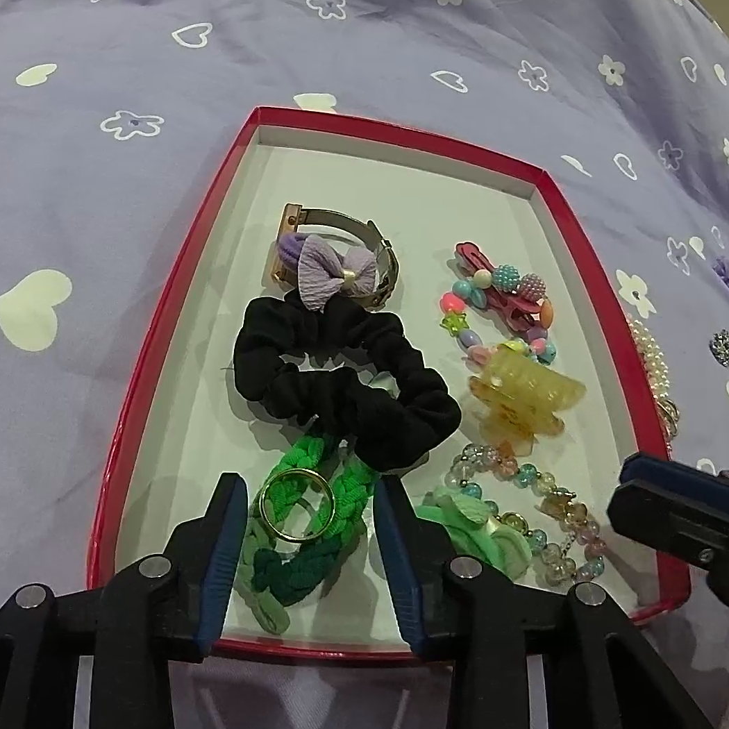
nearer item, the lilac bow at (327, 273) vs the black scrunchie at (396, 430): The black scrunchie.
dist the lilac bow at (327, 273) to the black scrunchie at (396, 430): 72 millimeters.
